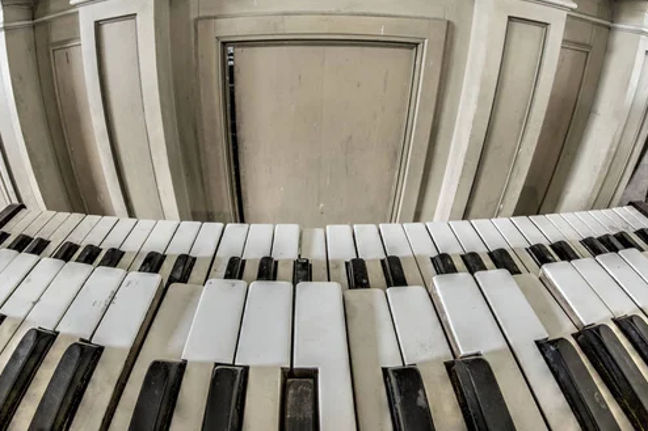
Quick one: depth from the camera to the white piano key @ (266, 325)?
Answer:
0.171 m.
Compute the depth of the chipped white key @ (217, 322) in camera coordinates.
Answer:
0.171 m.
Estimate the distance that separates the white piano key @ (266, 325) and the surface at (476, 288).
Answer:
0.109 m.
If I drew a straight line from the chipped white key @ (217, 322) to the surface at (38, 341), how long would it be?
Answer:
0.082 m.
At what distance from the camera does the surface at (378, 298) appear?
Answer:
0.186 m.
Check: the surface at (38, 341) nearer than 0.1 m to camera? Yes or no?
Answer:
No.
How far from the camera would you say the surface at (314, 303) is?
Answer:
0.180 m.
